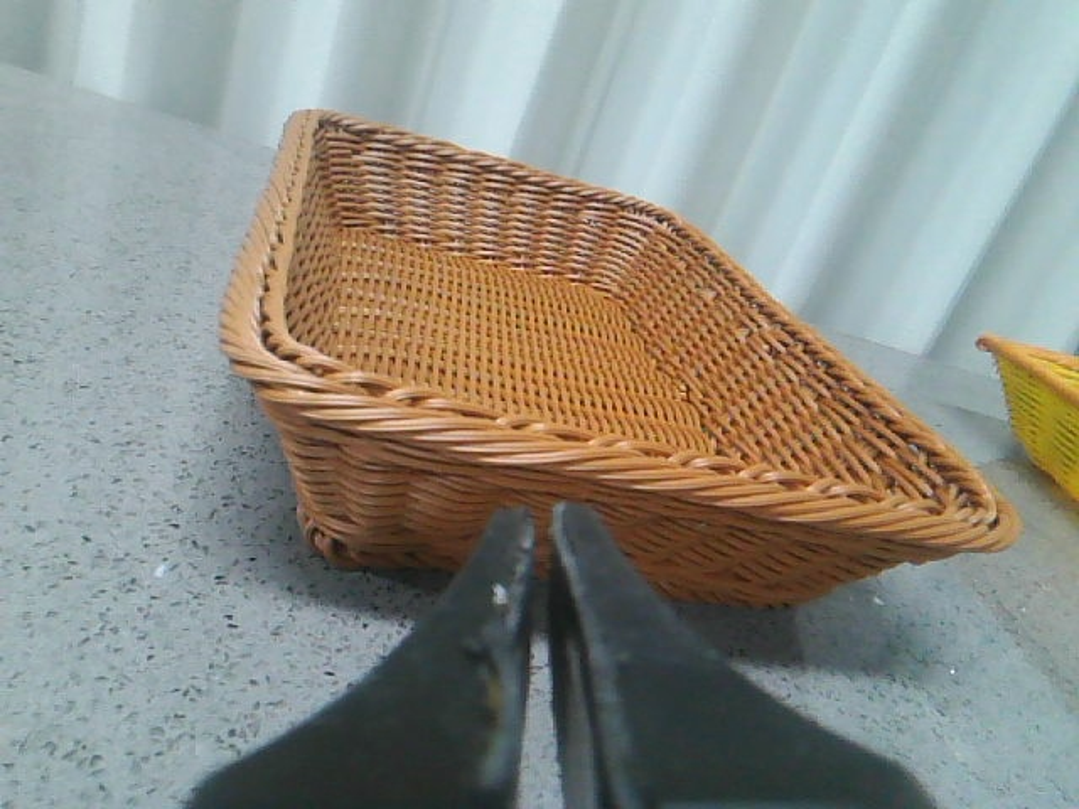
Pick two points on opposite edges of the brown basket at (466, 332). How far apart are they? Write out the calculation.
Physical span ≈ 22.6 cm
Edge pixels: (224, 304), (1017, 531)
Span in the image = √((1017 − 224)² + (531 − 304)²) = 825 px
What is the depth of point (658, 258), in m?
0.493
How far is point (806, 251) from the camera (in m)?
0.694
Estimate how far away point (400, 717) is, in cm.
6.2
